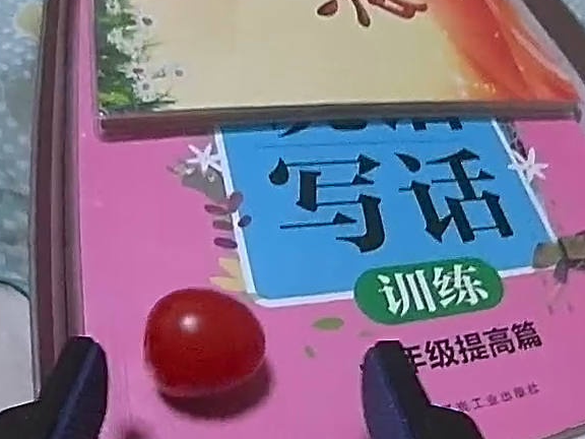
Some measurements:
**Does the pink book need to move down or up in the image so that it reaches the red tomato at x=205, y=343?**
Up.

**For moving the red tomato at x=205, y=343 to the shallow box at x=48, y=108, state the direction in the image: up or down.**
Up.

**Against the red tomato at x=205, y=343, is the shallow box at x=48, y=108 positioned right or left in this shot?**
Left.

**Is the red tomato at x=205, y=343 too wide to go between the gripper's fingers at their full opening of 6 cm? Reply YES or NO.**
NO.

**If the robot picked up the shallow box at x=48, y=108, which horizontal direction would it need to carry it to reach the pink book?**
Right.

